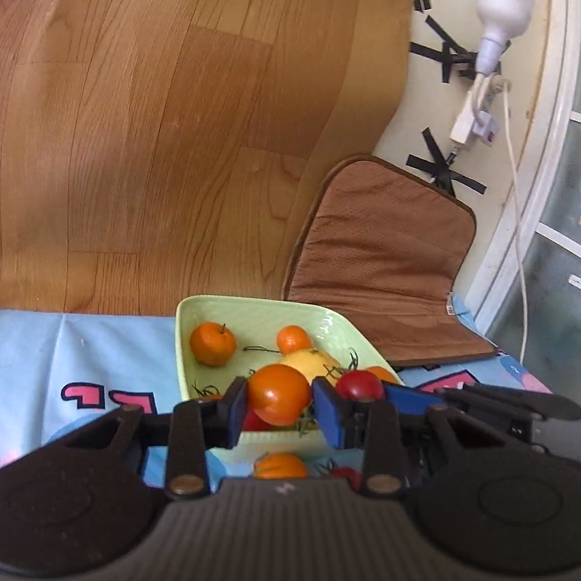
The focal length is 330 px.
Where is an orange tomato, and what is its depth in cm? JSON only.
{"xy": [278, 394], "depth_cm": 14.5}
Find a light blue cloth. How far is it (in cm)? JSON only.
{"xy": [30, 352], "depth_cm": 22.7}
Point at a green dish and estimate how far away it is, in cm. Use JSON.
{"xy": [205, 313], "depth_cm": 30.6}
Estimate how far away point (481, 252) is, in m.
0.626
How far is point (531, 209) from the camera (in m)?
0.530
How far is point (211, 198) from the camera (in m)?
0.355
